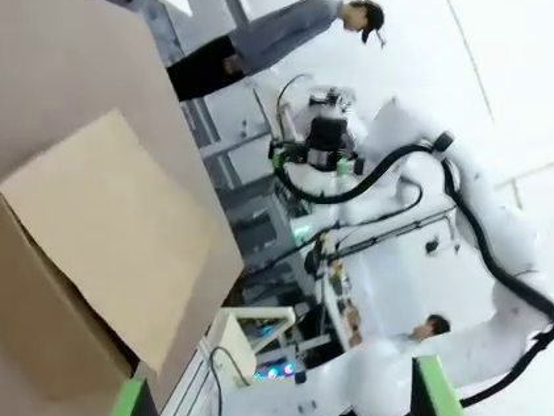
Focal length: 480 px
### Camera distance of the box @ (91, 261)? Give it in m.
About 0.350 m from the camera.

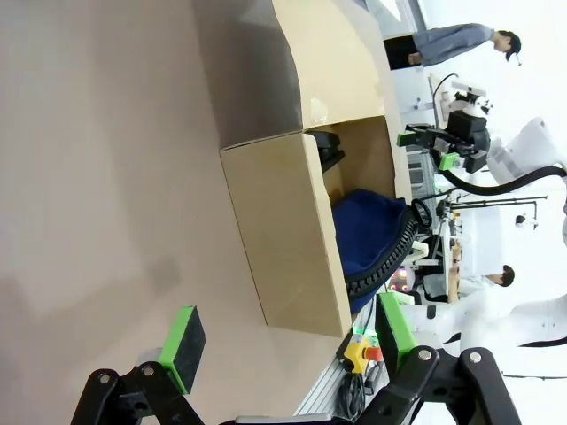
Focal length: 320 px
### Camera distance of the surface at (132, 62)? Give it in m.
About 0.191 m from the camera.

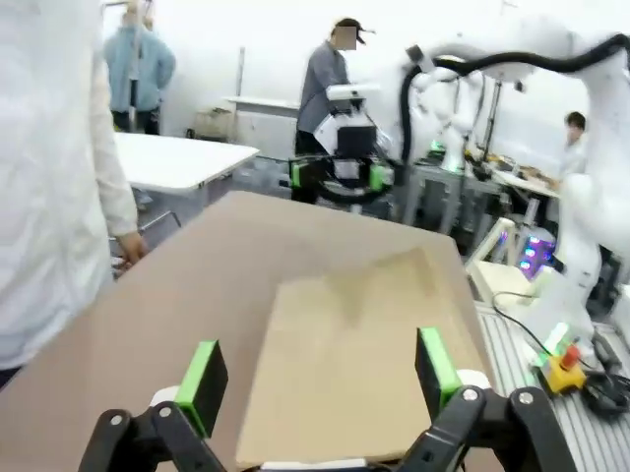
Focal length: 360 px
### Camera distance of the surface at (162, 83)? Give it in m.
About 2.162 m from the camera.

